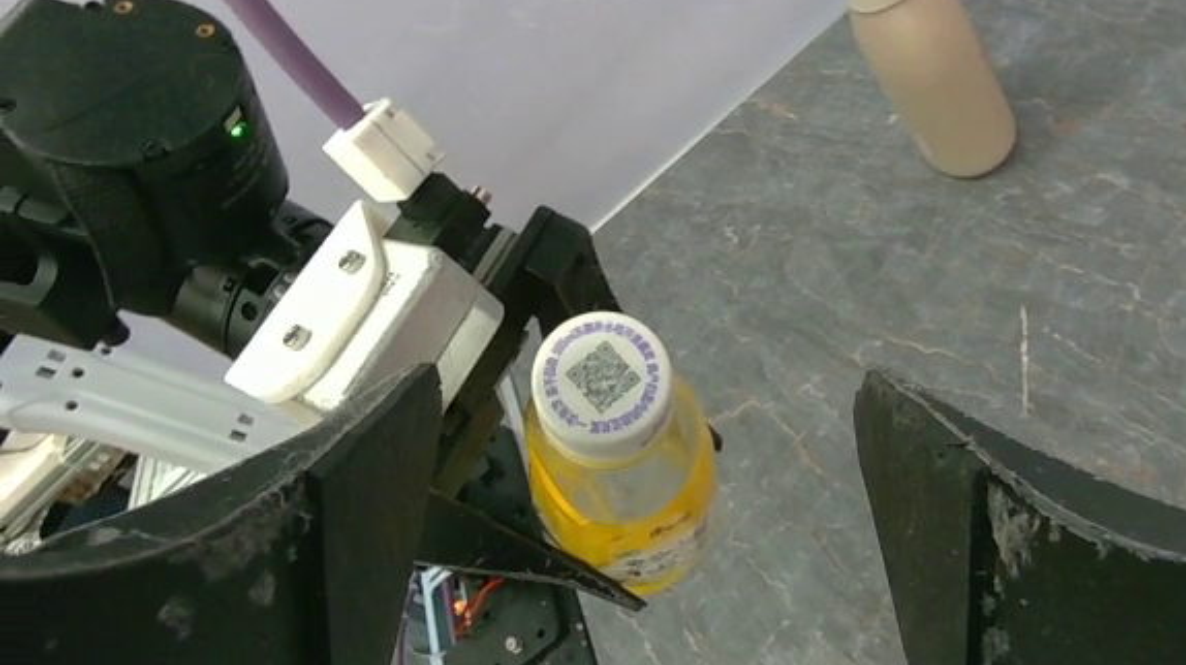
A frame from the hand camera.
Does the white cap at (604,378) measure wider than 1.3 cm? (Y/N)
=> Y
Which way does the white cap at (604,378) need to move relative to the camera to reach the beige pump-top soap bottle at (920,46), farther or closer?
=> farther
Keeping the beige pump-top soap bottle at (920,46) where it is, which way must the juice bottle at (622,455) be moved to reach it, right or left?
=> right
